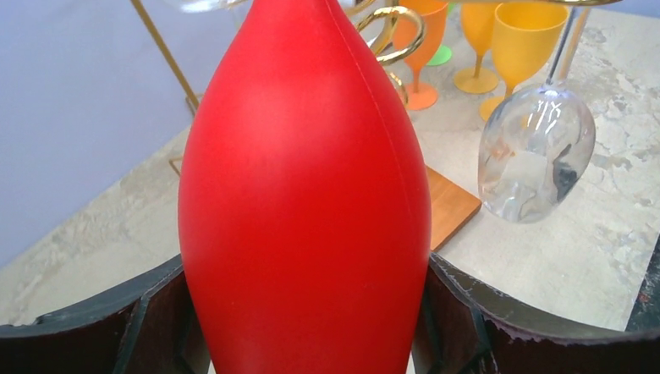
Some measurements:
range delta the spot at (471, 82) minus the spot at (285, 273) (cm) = 55
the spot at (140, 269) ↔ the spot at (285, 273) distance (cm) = 50
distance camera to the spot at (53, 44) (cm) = 48
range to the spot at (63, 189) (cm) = 56
